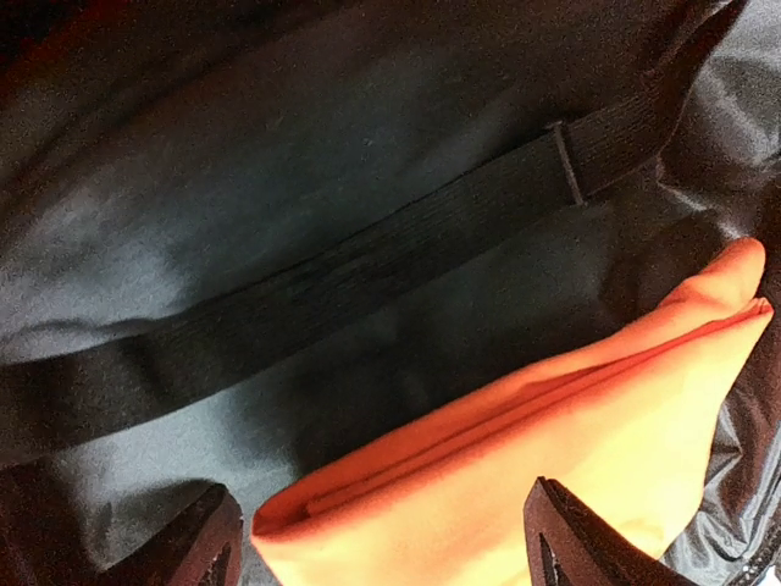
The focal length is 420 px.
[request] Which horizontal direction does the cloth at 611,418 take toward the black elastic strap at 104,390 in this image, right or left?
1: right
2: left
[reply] 2
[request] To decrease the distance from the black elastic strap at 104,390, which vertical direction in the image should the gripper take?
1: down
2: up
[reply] 2
